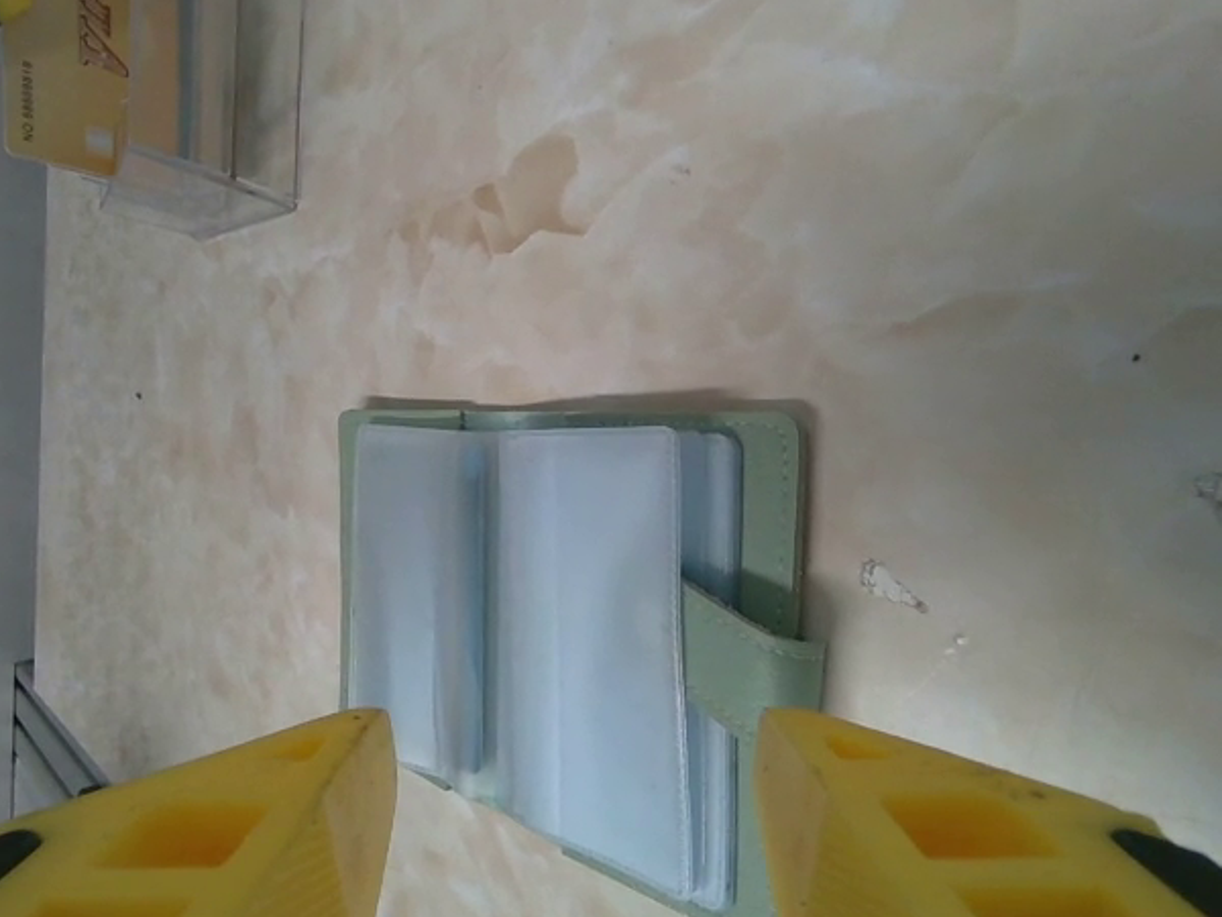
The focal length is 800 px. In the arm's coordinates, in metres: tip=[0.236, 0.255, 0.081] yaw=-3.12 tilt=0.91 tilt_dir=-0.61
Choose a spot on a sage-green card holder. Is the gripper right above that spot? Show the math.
Sage-green card holder: pixel (573, 583)
Spot straight below the gripper: (860, 650)
Error right in the picture ≈ -0.062 m
Error up in the picture ≈ 0.007 m
Picture right, in the arm's axes = (cos(yaw), sin(yaw)) = (cos(-3.12), sin(-3.12)) = (-1.000, -0.022)
Picture up, in the arm's axes = (-sin(yaw), cos(yaw)) = (0.022, -1.000)
Move = error right × picture right + error up × picture up = -0.062 × (-1.000, -0.022) + 0.007 × (0.022, -1.000) = (0.062, -0.006) m
Goal = tip + move = (0.236, 0.255) + (0.062, -0.006) = (0.298, 0.249) m
Distance to move = √(0.062² + (-0.006)²) = 0.062 m
Lined up (within 0.02 m)? 0.062 ≥ 0.02, so no
